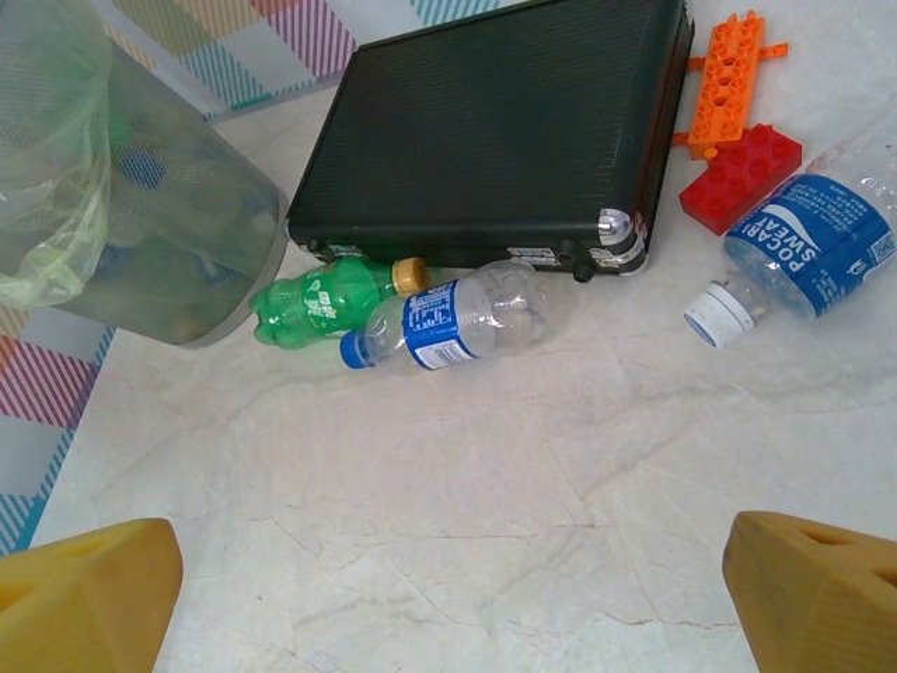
Question: From the wrist camera's view, on which side of the gripper, right or left, could another object sit without sharing the green bottle seen at (327, 297)'s side? Answer in JSON.
Answer: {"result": "right"}

Question: Coming at the green bottle seen at (327, 297) from the side opposite the gripper: is that from the left or right in the image? Answer in JSON.
Answer: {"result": "left"}

